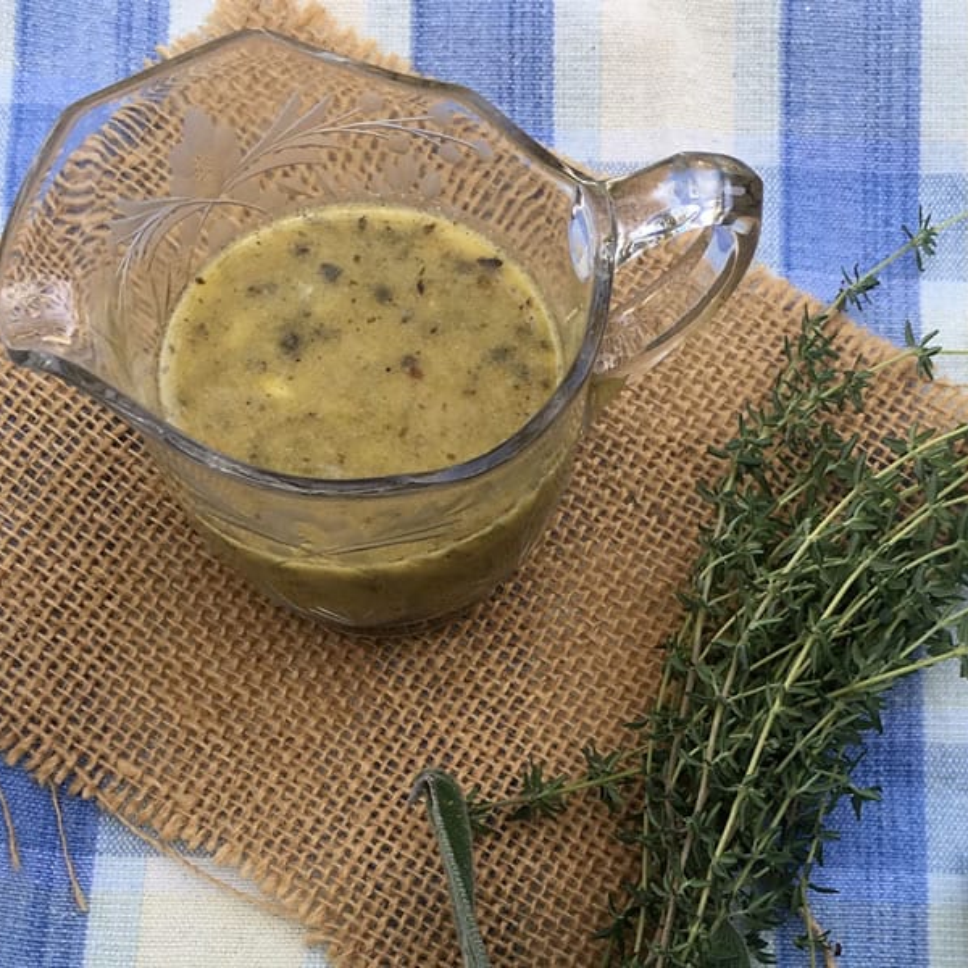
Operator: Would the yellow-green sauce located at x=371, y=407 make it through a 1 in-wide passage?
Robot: no
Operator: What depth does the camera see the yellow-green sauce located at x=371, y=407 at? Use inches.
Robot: approximately 14.8 in
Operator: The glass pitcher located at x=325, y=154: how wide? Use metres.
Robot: approximately 0.091 m
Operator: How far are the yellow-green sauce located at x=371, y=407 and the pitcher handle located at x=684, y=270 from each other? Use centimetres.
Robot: approximately 5.8 cm
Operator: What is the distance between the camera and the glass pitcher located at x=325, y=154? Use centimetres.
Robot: approximately 40.1 cm
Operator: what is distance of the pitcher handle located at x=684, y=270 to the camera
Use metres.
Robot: approximately 0.381 m
